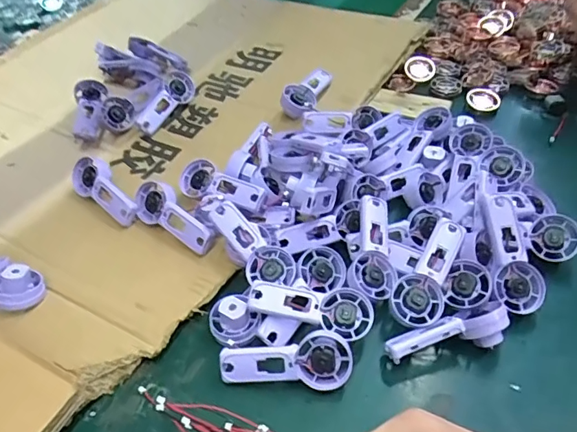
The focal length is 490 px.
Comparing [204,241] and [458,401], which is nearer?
[458,401]

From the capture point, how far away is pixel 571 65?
0.629 m

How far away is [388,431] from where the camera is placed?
0.223 m

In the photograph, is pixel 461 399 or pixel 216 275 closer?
pixel 461 399

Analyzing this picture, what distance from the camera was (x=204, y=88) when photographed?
2.054 ft

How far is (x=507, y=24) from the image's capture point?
70.0 cm

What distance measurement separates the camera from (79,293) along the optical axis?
41.7 cm

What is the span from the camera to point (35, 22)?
2.840 ft

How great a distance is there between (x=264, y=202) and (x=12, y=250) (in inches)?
9.27

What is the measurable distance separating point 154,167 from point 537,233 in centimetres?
38.1

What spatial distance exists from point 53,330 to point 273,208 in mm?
209

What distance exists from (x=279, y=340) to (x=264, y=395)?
0.041 meters

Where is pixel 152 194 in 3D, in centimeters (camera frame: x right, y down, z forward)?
(-12.6, -2.0, 45.8)

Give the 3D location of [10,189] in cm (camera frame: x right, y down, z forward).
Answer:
(-29.4, -2.8, 52.0)

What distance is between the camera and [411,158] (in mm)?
503

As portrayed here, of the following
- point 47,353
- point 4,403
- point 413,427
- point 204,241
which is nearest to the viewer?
point 413,427

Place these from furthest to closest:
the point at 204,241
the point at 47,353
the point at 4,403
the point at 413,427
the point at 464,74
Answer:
the point at 464,74 → the point at 204,241 → the point at 47,353 → the point at 4,403 → the point at 413,427

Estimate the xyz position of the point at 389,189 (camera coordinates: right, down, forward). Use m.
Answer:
(0.098, -0.026, 0.475)

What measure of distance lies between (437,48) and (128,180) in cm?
44.2

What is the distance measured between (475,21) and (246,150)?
17.05 inches

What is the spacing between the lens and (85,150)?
56.1cm

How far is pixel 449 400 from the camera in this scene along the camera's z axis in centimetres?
35.3

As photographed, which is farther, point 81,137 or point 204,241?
point 81,137
